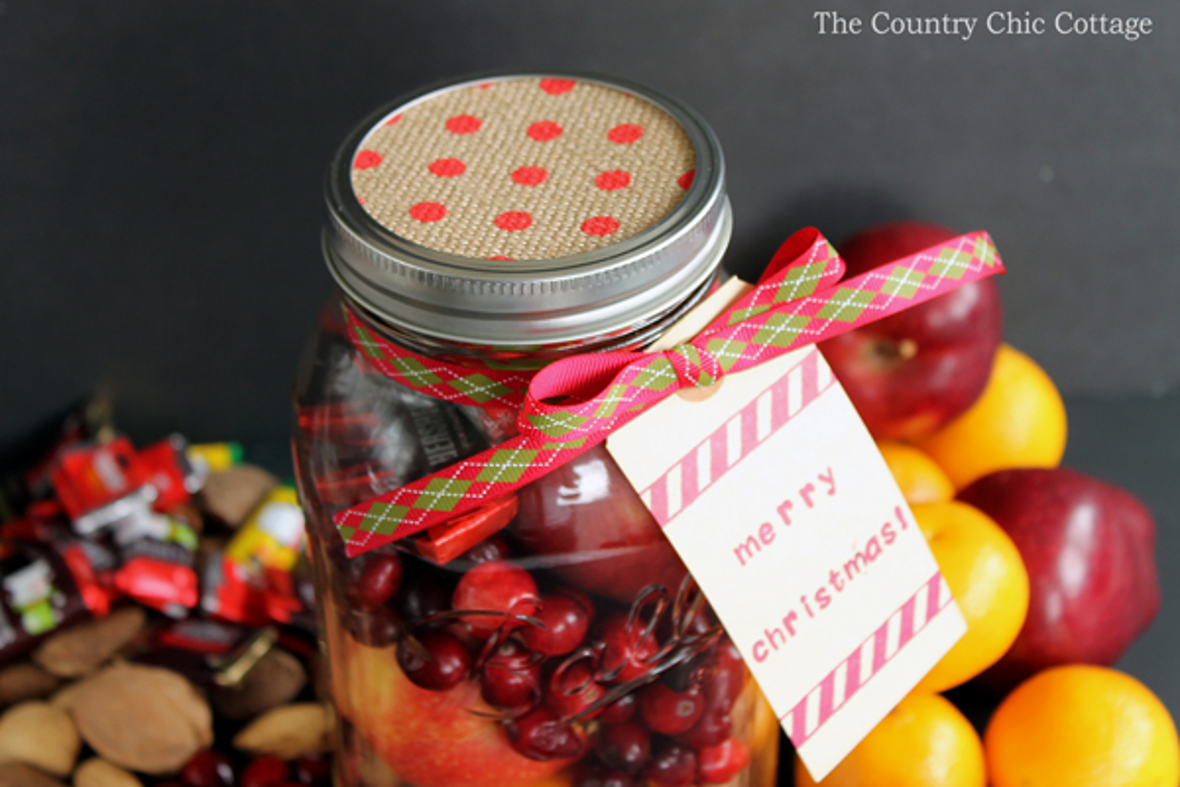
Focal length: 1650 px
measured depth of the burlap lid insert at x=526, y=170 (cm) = 38.6
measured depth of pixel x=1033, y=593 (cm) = 47.8
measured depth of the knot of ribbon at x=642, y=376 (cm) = 35.7
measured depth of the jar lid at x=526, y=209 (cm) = 37.4
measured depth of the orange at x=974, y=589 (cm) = 44.4
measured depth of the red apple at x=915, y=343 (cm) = 52.7
